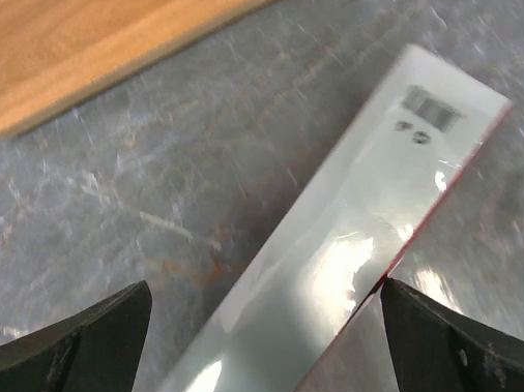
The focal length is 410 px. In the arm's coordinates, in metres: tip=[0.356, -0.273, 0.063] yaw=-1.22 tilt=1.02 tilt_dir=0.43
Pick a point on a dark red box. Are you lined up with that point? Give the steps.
Dark red box: pixel (347, 230)
Spot straight below the gripper: (265, 292)
Offset right in the image: about 0.030 m
Offset up in the image: about 0.020 m
Image right, in the arm's axes = (cos(yaw), sin(yaw)) = (cos(-1.22), sin(-1.22)) = (0.344, -0.939)
Image up, in the arm's axes = (-sin(yaw), cos(yaw)) = (0.939, 0.344)
Move = offset right * image right + offset up * image up = 0.030 * (0.344, -0.939) + 0.020 * (0.939, 0.344) = (0.029, -0.021) m
Target = tip + move = (0.356, -0.273) + (0.029, -0.021) = (0.385, -0.294) m
Length of the move = sqrt(0.029^2 + (-0.021)^2) = 0.036 m
Lined up (within 0.02 m)? 0.036 >= 0.02, so no
